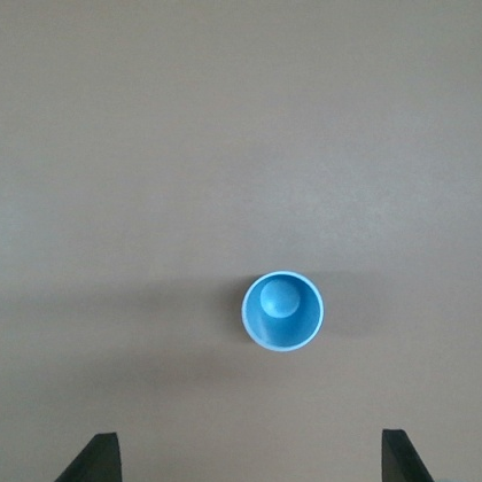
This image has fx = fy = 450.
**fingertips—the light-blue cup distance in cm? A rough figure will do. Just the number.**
37

